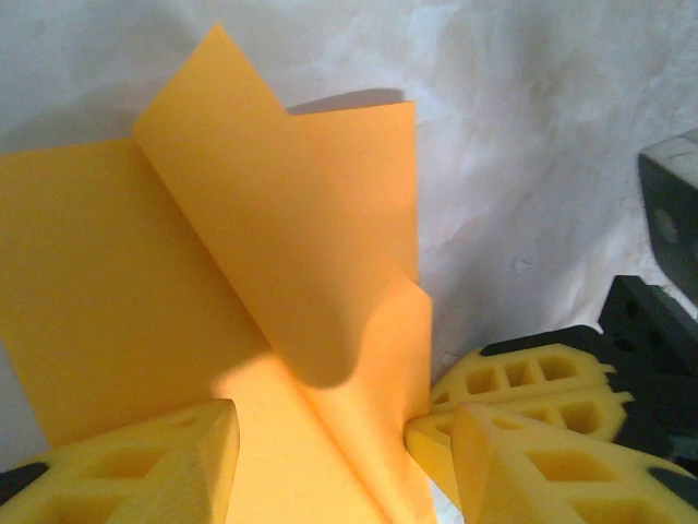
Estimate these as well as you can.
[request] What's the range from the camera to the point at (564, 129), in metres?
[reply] about 0.175 m
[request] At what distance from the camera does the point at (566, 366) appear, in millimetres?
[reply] about 138 mm
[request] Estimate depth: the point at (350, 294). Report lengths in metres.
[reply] about 0.105 m
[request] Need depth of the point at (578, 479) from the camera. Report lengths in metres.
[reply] about 0.072 m
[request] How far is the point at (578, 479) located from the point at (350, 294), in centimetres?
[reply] about 5.8 cm
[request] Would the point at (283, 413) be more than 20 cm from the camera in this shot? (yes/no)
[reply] no
